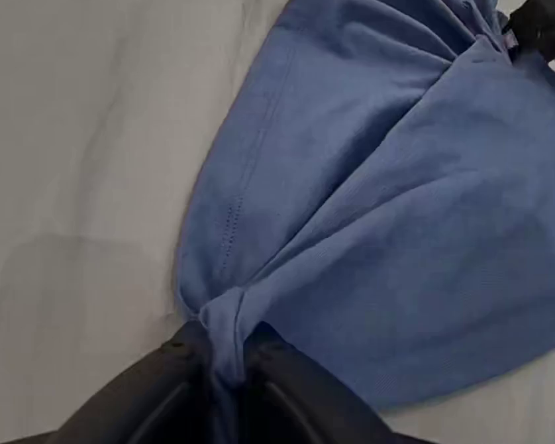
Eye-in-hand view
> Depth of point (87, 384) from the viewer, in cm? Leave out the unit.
10.1
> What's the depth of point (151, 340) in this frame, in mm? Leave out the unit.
116
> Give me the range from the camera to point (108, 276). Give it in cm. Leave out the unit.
11.8
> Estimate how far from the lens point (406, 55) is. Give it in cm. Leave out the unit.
22.7
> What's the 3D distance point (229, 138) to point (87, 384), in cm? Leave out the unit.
11.1
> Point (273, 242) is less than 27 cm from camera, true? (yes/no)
yes
